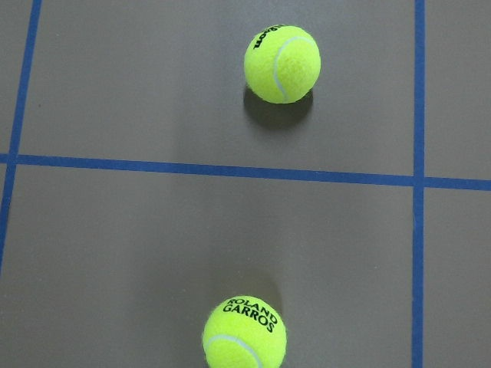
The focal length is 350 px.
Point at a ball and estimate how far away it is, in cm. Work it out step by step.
Position in the image: (244, 333)
Opposite edges: (204, 331), (285, 331)
Apparent size = 285 − 204 = 81 px
True size ≈ 6.6 cm
Depth = focal length × true size / apparent size = 350 × 6.6 / 81 = 28.5 cm
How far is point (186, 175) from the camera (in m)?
0.35
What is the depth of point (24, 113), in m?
0.36
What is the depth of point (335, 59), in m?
0.35
